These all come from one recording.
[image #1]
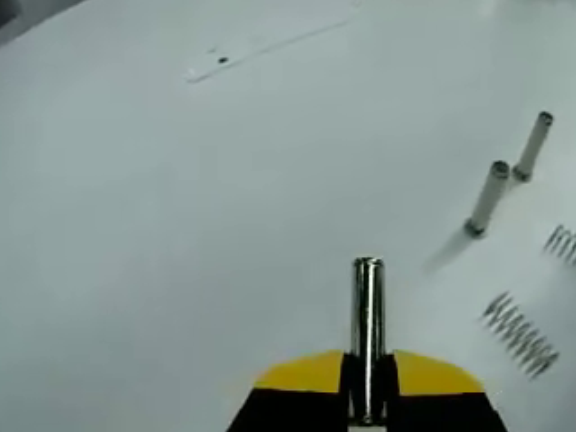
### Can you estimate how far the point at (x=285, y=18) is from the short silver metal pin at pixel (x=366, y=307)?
444 mm

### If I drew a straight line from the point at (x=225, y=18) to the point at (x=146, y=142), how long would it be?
264 mm

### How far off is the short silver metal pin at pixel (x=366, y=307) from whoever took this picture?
127 mm

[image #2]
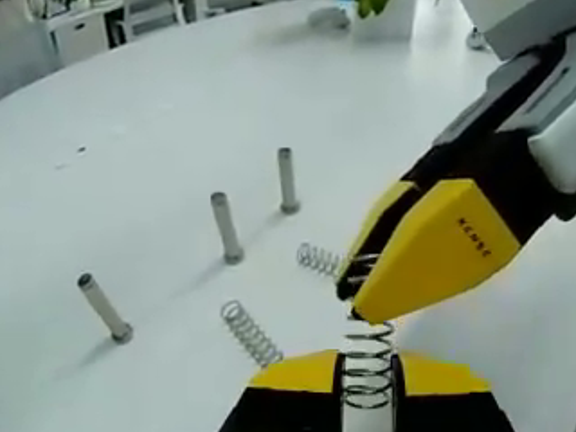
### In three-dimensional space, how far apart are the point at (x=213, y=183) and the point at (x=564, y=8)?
332 mm

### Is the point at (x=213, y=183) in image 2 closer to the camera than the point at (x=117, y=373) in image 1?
no

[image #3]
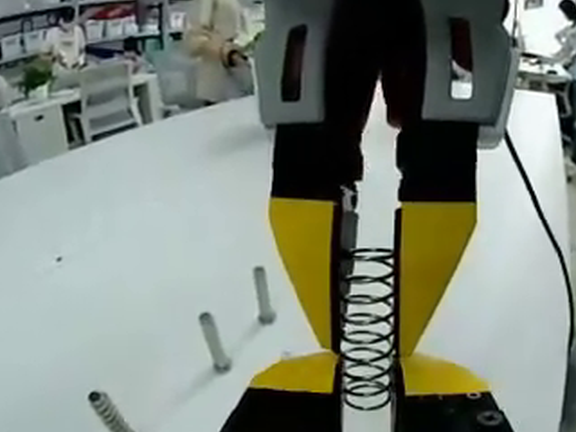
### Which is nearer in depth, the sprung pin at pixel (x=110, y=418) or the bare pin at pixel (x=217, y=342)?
the sprung pin

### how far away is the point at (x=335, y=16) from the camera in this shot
105 mm

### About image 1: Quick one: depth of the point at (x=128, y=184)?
296 mm

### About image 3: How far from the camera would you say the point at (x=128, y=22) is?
4654 mm

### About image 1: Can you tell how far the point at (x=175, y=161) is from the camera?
305 mm

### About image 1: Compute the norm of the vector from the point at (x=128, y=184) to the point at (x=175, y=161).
45 mm

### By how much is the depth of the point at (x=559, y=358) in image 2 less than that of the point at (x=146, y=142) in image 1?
143 mm

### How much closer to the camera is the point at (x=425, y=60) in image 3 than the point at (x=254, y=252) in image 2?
201 mm

